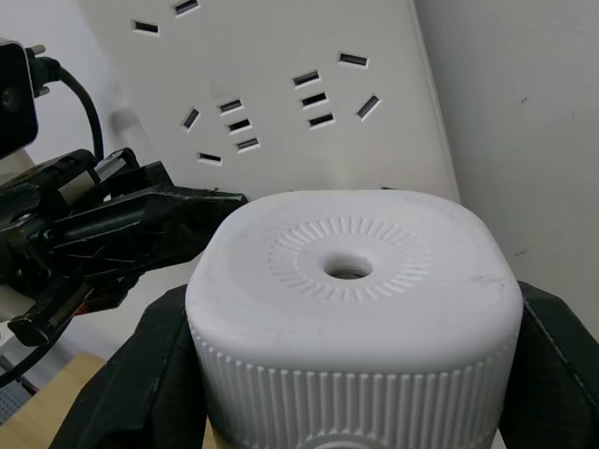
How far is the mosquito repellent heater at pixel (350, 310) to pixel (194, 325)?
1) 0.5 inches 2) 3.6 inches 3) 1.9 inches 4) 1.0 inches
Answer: 4) 1.0 inches
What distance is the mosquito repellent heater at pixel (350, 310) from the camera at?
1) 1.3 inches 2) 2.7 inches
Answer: 2) 2.7 inches
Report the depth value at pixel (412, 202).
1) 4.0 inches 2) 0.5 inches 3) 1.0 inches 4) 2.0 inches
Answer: 1) 4.0 inches
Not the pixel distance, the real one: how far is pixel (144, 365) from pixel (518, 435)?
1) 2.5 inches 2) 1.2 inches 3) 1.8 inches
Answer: 1) 2.5 inches
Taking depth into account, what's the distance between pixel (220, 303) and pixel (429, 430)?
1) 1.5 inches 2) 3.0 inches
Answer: 1) 1.5 inches
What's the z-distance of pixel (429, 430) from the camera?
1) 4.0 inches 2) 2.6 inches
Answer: 2) 2.6 inches
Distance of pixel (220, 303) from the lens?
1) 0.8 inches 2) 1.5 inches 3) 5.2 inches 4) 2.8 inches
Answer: 4) 2.8 inches
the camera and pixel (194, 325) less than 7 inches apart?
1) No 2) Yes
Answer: 2) Yes
